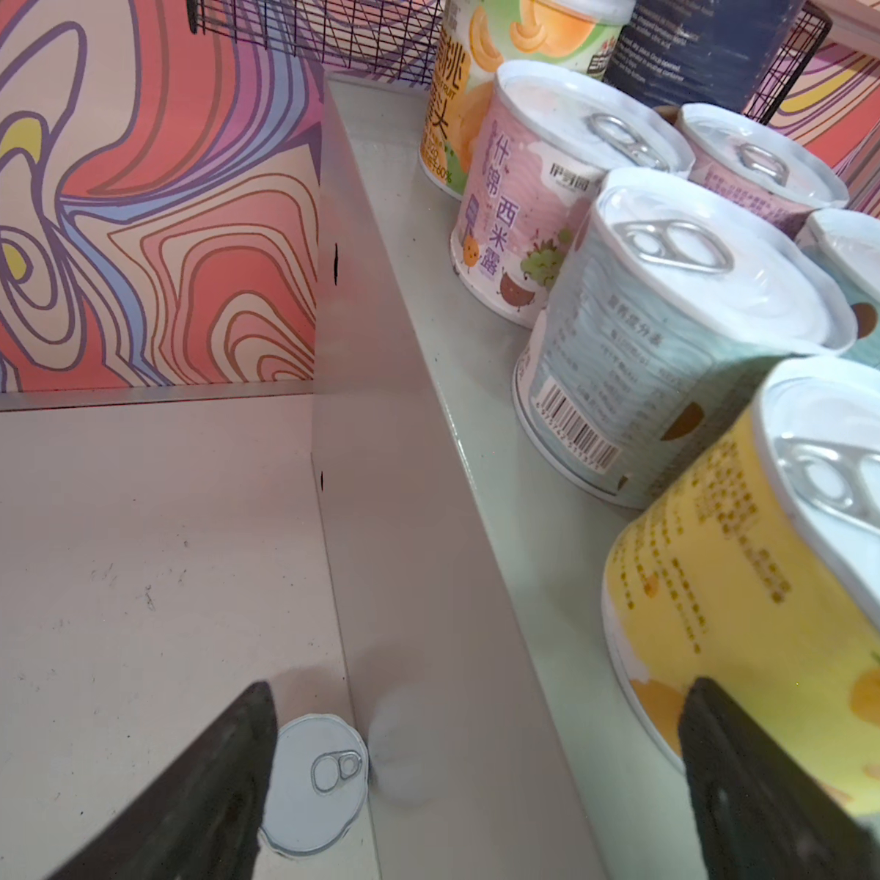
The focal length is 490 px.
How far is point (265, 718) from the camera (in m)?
0.090
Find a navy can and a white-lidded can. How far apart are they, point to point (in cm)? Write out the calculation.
Navy can: pixel (699, 50), depth ~ 21.0 cm
White-lidded can: pixel (688, 298), depth ~ 10.7 cm
Gap in the image plane ~ 13.5 cm
Depth gap = 21.0 - 10.7 = 10.3 cm
Straight-line distance = sqrt(gap in the image plane**2 + depth gap**2) = sqrt(13.5**2 + 10.3**2) = 17.0 cm
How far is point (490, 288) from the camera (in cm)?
18.8
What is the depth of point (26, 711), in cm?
35.1
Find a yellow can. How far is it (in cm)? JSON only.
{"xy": [855, 566], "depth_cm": 7.4}
